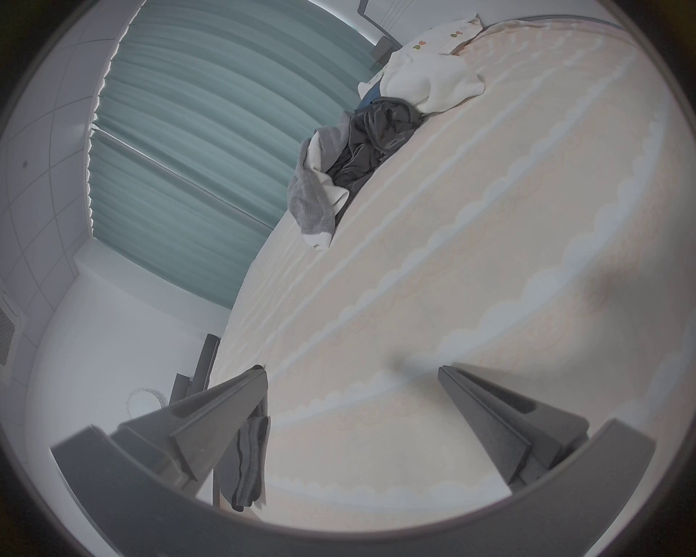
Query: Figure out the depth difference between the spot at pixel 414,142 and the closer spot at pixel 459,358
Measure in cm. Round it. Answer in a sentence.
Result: My estimate is 15 cm.
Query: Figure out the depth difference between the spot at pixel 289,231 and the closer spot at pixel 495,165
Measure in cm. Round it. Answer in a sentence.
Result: My estimate is 58 cm.
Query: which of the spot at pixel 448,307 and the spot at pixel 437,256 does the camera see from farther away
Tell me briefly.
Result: The spot at pixel 437,256.
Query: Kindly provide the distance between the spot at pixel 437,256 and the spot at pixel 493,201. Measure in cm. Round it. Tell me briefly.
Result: ~6 cm
